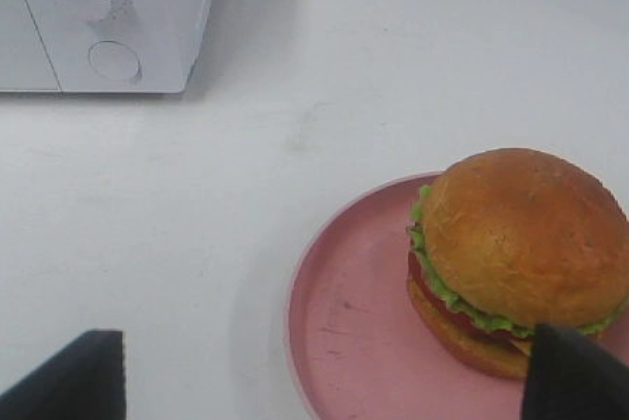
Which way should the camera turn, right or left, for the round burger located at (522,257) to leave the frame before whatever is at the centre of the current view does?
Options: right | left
left
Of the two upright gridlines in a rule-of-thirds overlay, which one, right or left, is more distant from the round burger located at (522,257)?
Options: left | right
left
